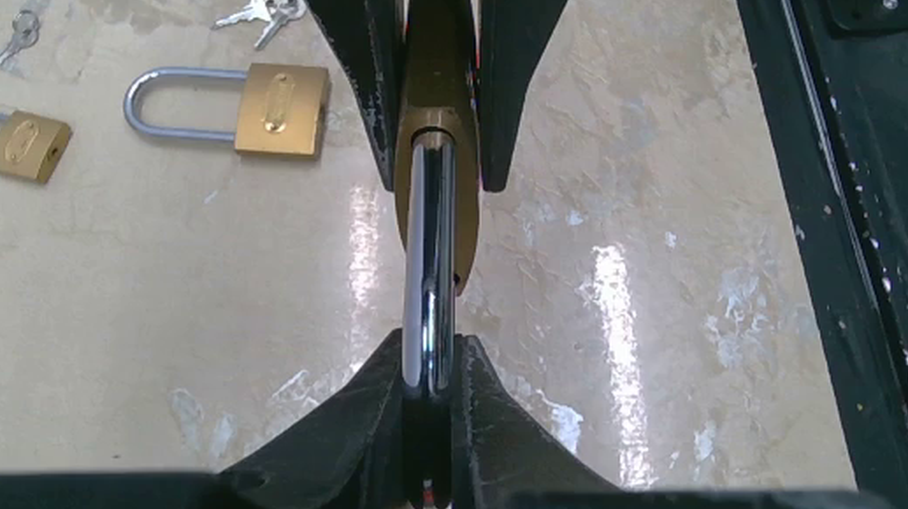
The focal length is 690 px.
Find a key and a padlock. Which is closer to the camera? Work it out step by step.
Key: at (27, 25), depth: about 41.4 cm
Padlock: at (30, 143), depth: about 37.4 cm
Comparison: 37.4 < 41.4
Closer to the camera: padlock
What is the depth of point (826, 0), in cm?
42.5
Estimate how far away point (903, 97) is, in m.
0.408
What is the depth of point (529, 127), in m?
0.400
